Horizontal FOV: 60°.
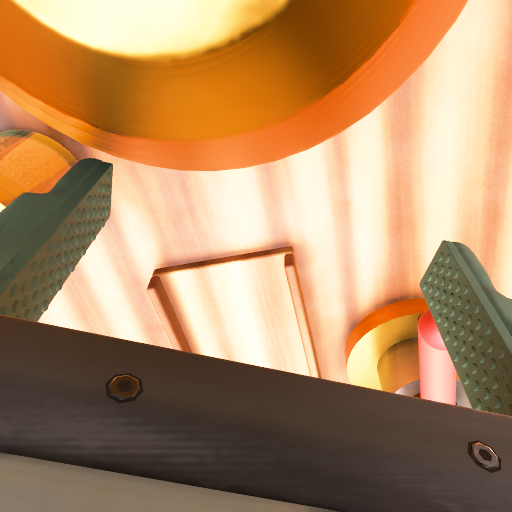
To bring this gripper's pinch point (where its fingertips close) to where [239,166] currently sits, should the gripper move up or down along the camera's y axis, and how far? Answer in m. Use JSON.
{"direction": "up", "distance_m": 0.019}

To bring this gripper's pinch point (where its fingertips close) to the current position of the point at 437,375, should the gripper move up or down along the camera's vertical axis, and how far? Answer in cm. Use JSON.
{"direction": "down", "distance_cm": 6.9}

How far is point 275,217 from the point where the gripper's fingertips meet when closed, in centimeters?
10.9

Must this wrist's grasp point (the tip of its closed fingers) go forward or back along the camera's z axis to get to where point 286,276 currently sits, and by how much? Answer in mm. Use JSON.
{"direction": "forward", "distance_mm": 106}

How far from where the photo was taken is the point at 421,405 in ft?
0.222

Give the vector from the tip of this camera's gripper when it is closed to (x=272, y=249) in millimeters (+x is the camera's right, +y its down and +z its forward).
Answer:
(3, 6, 119)

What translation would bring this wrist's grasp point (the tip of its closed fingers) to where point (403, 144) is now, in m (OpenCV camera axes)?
(0.070, -0.048, 0.081)

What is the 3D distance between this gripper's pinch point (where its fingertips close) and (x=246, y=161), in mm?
26

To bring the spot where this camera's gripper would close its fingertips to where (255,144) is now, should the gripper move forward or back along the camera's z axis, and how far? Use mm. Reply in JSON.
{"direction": "back", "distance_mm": 29}

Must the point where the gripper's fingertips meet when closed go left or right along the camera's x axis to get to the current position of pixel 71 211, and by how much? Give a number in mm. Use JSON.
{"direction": "left", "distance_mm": 54}

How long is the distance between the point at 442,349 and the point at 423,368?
0.034 meters

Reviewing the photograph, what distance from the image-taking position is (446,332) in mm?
135

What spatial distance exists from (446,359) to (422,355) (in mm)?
11

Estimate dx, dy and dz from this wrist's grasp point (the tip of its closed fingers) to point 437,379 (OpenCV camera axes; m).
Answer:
(0.084, 0.071, 0.071)

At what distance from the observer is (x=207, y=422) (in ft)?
0.187

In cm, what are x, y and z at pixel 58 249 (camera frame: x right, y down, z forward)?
(-4.8, -0.2, 10.8)

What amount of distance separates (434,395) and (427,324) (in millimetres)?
58

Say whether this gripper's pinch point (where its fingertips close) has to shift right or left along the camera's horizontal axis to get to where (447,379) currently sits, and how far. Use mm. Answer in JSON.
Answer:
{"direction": "right", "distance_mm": 89}

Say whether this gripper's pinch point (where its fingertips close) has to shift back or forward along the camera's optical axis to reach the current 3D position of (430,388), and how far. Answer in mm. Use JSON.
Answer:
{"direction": "forward", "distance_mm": 77}

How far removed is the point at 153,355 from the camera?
64 millimetres
